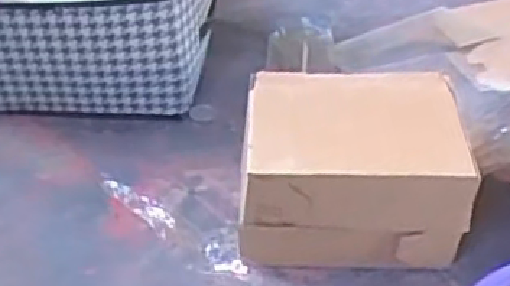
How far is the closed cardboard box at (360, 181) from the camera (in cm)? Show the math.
Endpoints: (241, 175), (480, 175)
True size ≈ 27.4 cm
Size in pixels = 480 − 241 = 239 px
Focal length ≈ 820 px
Distance from the camera = focal length × true size ÷ size in pixels = 820 × 27.4 ÷ 239 = 94.0 cm
